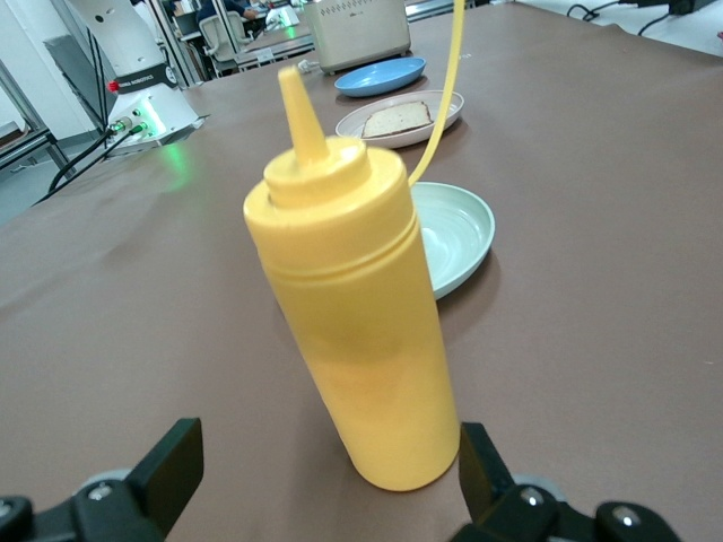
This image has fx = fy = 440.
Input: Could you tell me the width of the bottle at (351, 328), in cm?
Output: 5.9 cm
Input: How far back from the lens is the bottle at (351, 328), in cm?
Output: 15.8 cm
